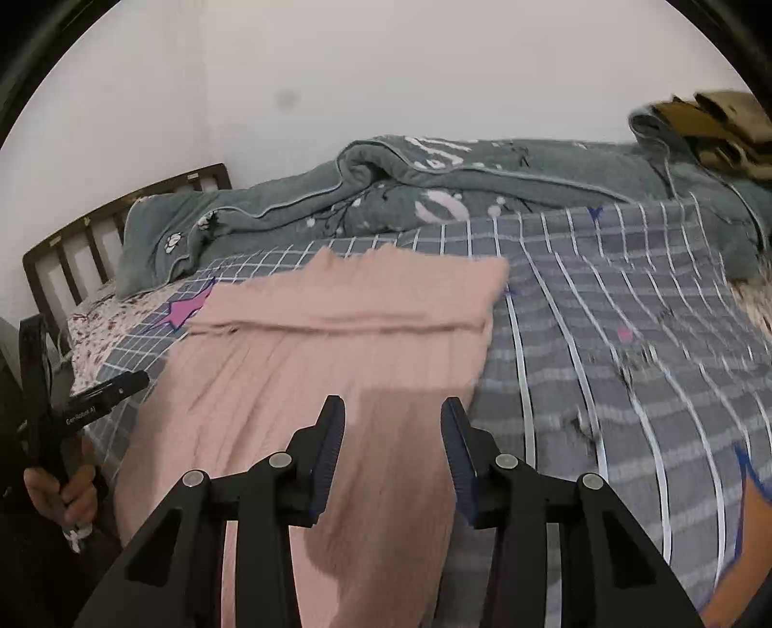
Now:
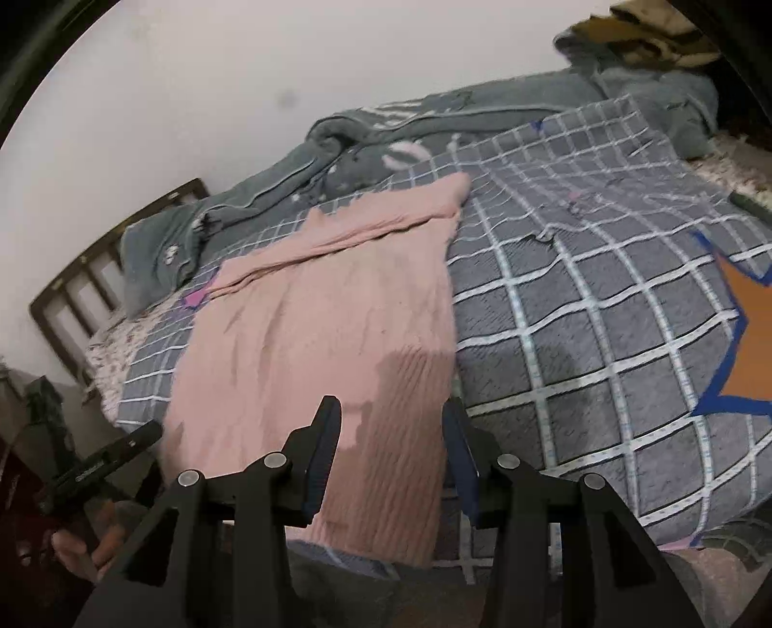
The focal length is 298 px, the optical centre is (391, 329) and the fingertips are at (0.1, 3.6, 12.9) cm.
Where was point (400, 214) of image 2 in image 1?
[420, 307]
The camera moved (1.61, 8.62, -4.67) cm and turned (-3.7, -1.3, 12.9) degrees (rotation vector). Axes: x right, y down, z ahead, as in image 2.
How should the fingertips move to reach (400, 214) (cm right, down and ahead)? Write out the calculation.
In image 1: (420, 307)
Lens distortion: too large to triangulate
Depth by eye ≈ 31.9 cm
Right of the camera ≈ 1.0 cm
Down from the camera ≈ -13.0 cm
From the fingertips = (right, down, depth) - fingertips = (1.0, -13.0, 31.9) - (0.1, 3.6, 12.9) = (0.9, -16.6, 19.0) cm
Is that point where the fingertips would close? no
